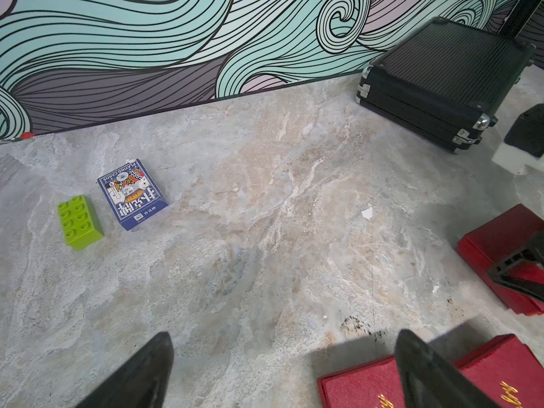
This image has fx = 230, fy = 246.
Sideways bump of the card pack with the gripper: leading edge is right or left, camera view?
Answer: left
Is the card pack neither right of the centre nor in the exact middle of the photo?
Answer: yes
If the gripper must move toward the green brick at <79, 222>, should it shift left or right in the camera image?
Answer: left
